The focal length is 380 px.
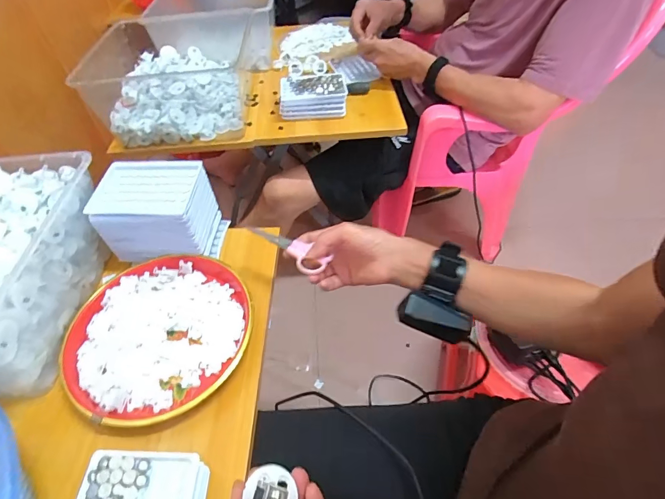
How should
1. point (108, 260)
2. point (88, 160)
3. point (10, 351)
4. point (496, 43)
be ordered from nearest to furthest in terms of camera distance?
1. point (10, 351)
2. point (88, 160)
3. point (108, 260)
4. point (496, 43)

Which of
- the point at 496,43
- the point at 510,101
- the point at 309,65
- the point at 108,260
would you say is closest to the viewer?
the point at 108,260

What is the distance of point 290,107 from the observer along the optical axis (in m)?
0.757

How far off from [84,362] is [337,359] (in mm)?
550

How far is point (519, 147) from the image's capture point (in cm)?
94.4

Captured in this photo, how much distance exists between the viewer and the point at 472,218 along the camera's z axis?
1224mm

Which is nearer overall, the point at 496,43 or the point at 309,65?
the point at 496,43

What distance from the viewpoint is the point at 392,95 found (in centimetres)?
85.4

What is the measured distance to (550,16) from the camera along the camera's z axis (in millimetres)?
689

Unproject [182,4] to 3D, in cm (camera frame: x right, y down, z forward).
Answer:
(-42.7, -69.4, 106.0)

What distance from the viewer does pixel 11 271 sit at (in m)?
0.375

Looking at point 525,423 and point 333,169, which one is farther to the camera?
point 333,169

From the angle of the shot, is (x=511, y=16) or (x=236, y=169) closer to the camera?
(x=511, y=16)

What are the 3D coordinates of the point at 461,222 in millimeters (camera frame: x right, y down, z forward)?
(392, -81, 1217)

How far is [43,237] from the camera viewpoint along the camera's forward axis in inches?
16.00

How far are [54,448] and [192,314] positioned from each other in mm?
198

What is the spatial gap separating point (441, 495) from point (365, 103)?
2.320 ft

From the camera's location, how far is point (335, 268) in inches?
17.96

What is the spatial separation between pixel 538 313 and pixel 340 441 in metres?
0.233

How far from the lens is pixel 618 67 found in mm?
703

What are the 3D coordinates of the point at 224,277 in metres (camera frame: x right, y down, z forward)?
(-0.146, 0.038, 0.508)

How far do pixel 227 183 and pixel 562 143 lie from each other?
170.1cm

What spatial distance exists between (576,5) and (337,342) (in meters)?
0.742
